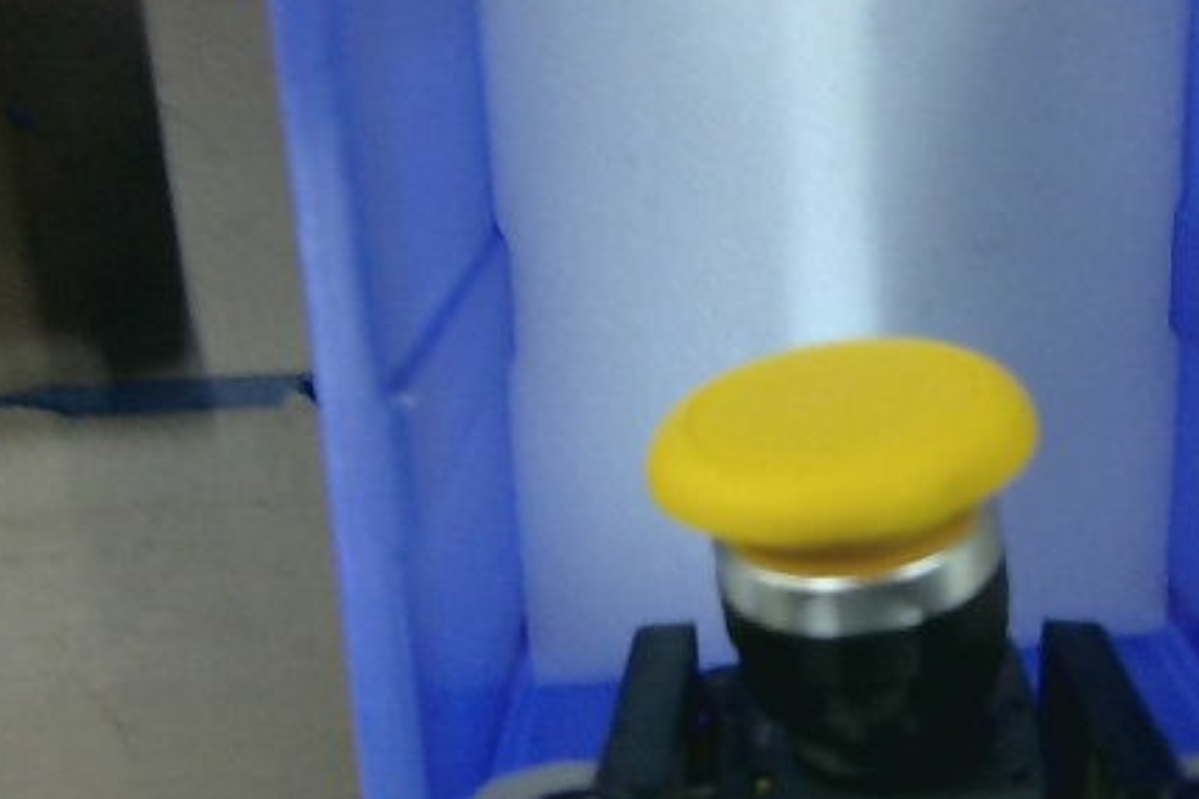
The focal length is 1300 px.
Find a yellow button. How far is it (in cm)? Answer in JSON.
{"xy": [825, 459], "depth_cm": 13.4}
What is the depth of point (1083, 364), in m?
0.340
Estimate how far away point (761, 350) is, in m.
0.334
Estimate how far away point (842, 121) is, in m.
0.323
